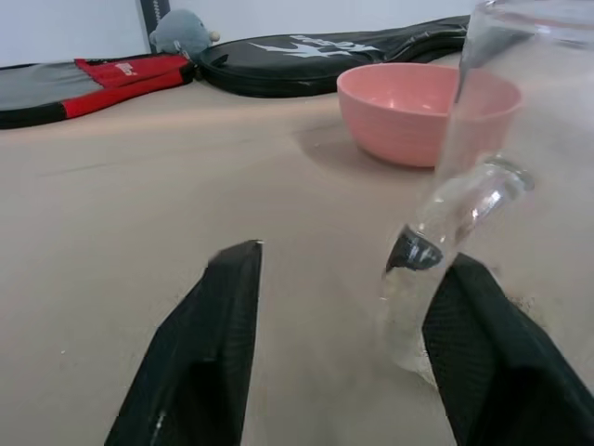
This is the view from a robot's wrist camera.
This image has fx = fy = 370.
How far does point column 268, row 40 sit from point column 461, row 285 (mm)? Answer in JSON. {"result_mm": 581}
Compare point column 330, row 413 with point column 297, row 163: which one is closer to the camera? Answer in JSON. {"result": "point column 330, row 413"}
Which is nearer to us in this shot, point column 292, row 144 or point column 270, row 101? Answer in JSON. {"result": "point column 292, row 144"}
